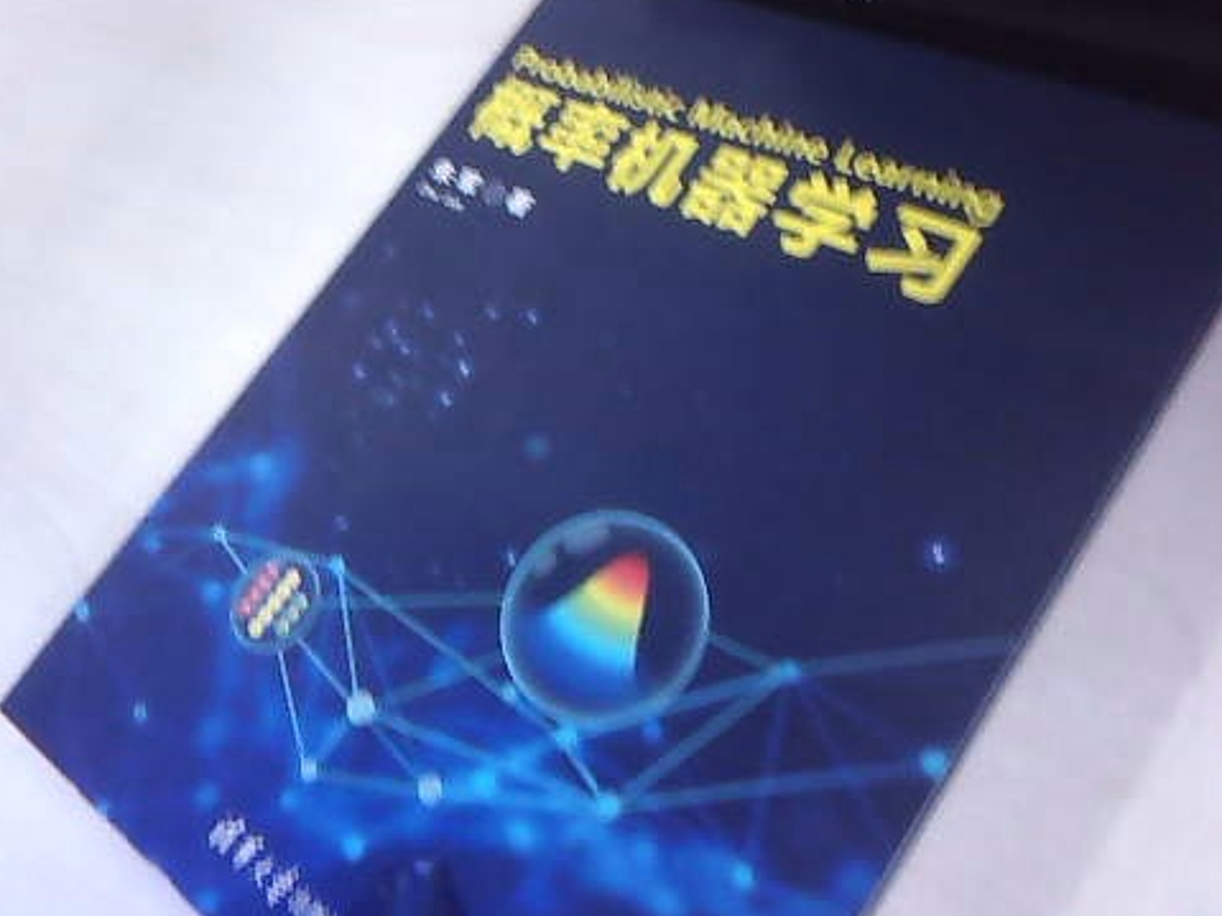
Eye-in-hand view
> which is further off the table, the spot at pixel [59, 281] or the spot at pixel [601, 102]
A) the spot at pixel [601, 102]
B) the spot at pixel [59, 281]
A
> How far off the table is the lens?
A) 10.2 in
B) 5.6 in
A
